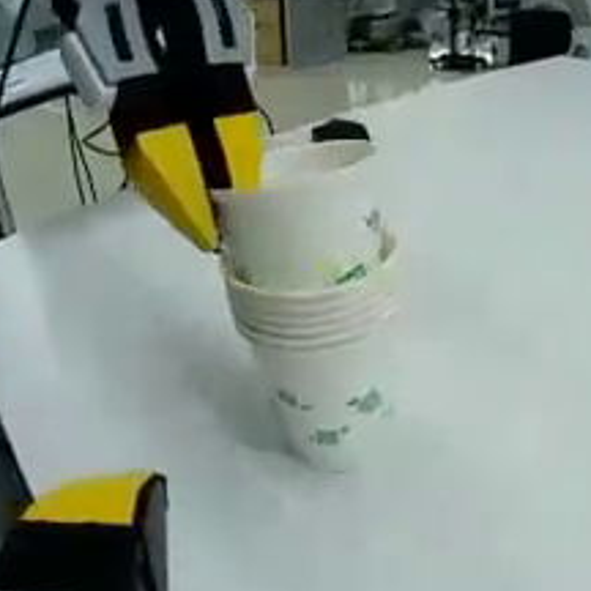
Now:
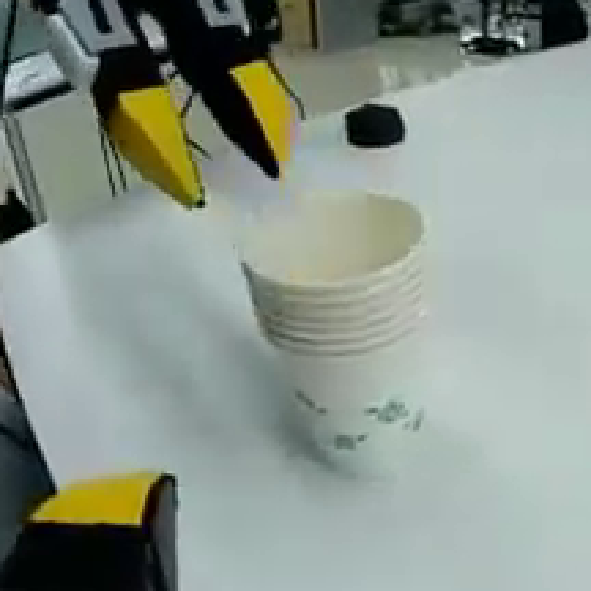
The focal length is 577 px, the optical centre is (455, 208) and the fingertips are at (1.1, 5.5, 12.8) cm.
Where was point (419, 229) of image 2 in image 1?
[393, 234]
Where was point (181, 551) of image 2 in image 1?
[171, 550]
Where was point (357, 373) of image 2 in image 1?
[338, 367]
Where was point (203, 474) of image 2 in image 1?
[184, 474]
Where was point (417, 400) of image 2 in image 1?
[392, 397]
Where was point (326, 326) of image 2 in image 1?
[309, 321]
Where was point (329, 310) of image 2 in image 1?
[311, 306]
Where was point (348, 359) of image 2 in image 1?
[331, 353]
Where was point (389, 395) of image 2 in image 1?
[371, 386]
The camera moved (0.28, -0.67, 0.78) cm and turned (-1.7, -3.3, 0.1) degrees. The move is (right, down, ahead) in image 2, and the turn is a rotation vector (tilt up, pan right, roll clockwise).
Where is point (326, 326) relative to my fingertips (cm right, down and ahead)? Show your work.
Same point in image 1: (309, 321)
Lens distortion: small
Without the rotation = (309, 321) rotated by (1.7, 3.3, -0.1) degrees = (345, 302)
Parallax in y = 302 - 326 = -24 px
Pixels from centre = 302 - 208 = 94 px
Depth = (focal length × move down - pixels from centre × move ahead) / parallax = (577 × (-0.67) - 94 × 0.78) / (-24) = (-386.59 - 73.32) / (-24) = -459.91 / (-24) = 19.2 cm
Right of the camera ≈ -4.4 cm
Down from the camera ≈ 4.1 cm
From the fingertips = (right, down, depth) - fingertips = (-4.4, 4.1, 19.2) - (1.1, 5.5, 12.8) = (-5.5, -1.4, 6.4) cm
Between the fingers? no
